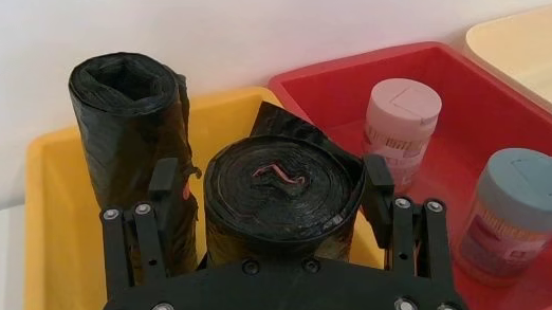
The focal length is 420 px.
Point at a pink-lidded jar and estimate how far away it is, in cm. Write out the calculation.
Pixel: (403, 109)
Edges: (366, 124), (428, 142)
Size in pixels = √((428 - 366)² + (142 - 124)²) = 65 px
True size ≈ 4.7 cm
Distance from the camera = focal length × true size / size in pixels = 420 × 4.7 / 65 = 30.4 cm
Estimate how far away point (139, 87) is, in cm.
18.6
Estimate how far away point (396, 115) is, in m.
0.296
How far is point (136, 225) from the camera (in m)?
0.144
